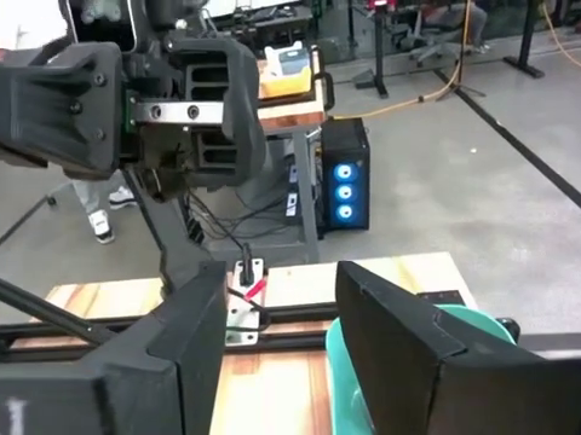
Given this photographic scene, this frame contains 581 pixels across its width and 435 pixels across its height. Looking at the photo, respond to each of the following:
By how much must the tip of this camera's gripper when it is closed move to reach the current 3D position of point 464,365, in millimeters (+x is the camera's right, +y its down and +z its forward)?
(26, 4, -49)

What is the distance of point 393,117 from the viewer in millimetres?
3505

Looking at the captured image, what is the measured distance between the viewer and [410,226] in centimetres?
219.2

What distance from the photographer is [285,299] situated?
2.160 ft

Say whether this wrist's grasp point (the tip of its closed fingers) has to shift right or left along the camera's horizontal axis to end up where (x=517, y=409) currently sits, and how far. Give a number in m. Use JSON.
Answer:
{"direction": "right", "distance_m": 0.028}

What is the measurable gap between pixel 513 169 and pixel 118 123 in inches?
109.80

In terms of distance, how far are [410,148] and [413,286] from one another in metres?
2.499

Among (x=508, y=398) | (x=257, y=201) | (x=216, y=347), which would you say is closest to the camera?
(x=508, y=398)

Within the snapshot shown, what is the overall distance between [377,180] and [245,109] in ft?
8.405

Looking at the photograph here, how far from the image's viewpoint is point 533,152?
2675 mm

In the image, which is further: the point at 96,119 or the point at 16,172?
the point at 16,172

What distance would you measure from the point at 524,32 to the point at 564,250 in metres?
3.119

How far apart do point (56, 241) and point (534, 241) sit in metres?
2.785

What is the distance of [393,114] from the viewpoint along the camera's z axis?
3560 millimetres

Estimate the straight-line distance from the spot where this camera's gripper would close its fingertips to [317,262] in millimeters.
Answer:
1772

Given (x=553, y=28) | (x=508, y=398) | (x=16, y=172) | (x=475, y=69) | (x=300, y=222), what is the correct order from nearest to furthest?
(x=508, y=398)
(x=300, y=222)
(x=16, y=172)
(x=475, y=69)
(x=553, y=28)

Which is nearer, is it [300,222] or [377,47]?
[300,222]

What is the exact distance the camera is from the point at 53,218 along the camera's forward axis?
9.178ft

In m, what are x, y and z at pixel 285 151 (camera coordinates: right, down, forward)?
(-0.042, -0.446, 2.670)

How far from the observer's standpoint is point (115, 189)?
115.39 inches

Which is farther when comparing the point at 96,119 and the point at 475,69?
the point at 475,69

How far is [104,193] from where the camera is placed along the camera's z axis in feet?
9.445

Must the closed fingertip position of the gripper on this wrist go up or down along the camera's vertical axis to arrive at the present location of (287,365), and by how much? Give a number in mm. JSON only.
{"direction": "down", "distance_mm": 189}

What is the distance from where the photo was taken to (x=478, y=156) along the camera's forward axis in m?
2.731

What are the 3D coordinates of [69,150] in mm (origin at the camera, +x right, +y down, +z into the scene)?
(-98, -30, 166)

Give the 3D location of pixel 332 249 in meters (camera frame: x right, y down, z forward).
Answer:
(0.213, 0.167, 2.096)

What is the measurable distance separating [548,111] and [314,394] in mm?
3446
